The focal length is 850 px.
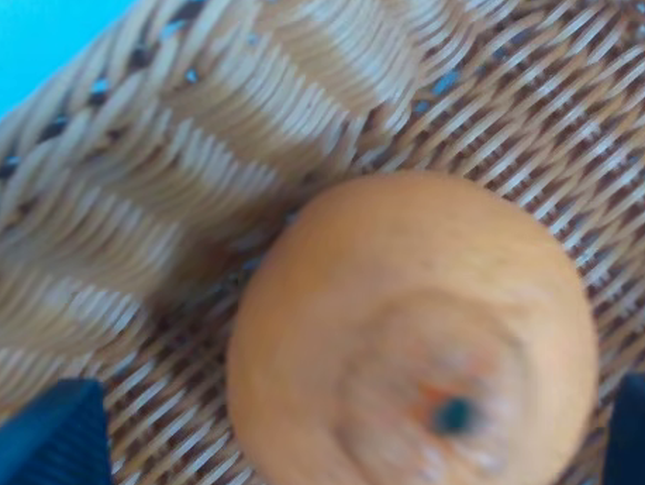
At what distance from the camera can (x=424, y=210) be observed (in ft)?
0.534

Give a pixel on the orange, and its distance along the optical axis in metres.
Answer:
(414,358), 0.152 metres

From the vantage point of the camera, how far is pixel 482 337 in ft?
0.499

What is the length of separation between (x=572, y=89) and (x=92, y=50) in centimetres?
12.9

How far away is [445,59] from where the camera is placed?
0.214m

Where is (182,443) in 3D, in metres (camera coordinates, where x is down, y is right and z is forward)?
(0.052, -0.036, 0.224)

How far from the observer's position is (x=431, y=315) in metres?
0.153

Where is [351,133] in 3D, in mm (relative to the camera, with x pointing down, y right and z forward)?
(-27, 7, 208)

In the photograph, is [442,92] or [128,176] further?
[442,92]

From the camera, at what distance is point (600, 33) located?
0.220 meters

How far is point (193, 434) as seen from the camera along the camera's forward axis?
0.735 feet

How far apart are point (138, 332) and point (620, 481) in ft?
0.447

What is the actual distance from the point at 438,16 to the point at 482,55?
2.6cm

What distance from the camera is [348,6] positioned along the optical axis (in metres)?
0.166

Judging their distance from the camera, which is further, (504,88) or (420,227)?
(504,88)

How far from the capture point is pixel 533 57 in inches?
8.69

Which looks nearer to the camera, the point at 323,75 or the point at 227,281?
the point at 323,75

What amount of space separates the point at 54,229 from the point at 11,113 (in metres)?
0.027
